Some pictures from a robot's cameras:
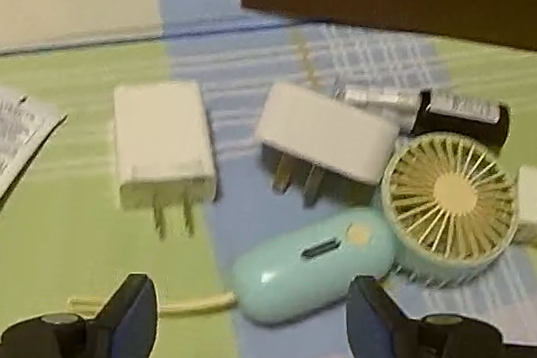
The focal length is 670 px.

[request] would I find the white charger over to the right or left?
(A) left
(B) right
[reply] (A)
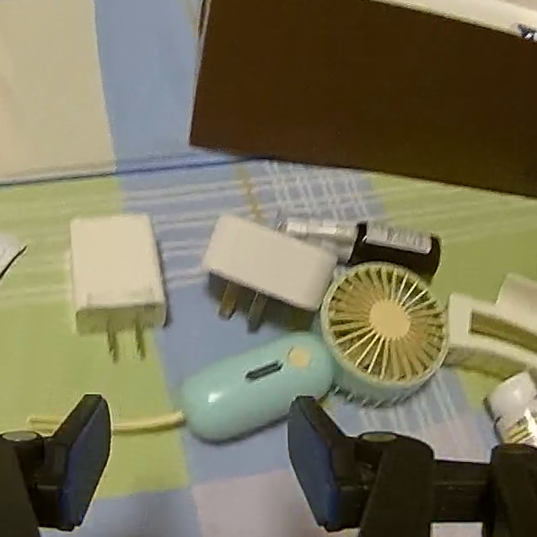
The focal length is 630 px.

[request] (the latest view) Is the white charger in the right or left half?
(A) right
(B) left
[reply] (B)
